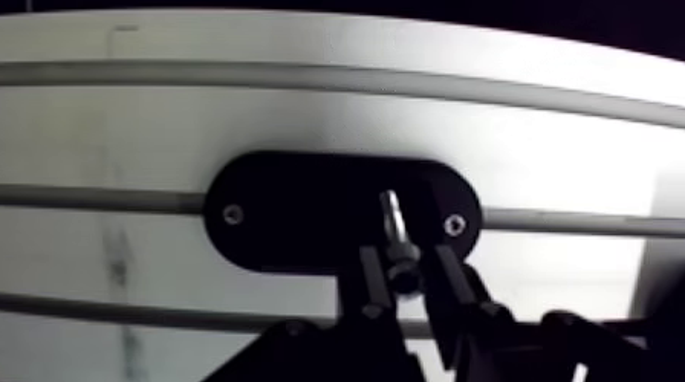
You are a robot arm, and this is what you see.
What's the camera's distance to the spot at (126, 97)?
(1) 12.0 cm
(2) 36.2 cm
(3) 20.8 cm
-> 3
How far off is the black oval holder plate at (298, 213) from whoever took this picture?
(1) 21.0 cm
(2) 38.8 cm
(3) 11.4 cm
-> 1
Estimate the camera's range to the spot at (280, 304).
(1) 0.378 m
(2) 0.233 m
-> 2
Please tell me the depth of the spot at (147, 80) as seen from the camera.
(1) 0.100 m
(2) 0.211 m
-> 2
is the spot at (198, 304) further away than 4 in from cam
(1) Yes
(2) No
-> 1
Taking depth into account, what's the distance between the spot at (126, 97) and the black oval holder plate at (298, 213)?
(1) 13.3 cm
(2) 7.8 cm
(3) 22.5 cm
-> 2
